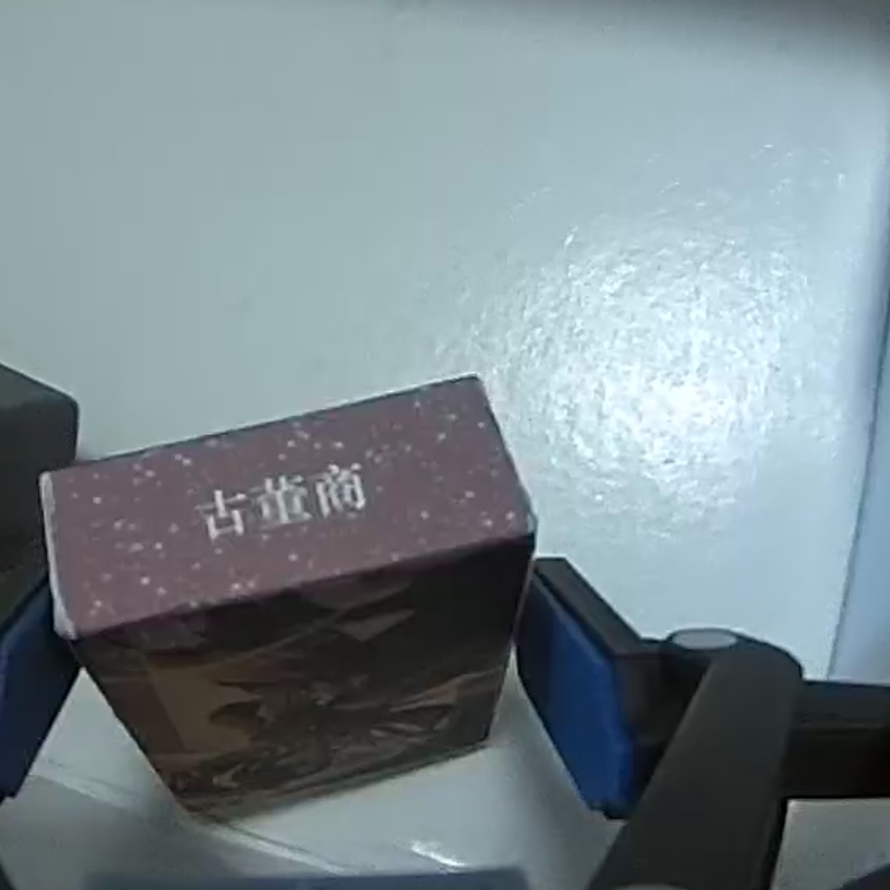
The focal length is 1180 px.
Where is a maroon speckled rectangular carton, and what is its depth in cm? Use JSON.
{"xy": [285, 578], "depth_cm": 11.7}
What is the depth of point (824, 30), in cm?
23.2
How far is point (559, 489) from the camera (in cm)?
22.0
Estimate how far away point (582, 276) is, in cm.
23.1
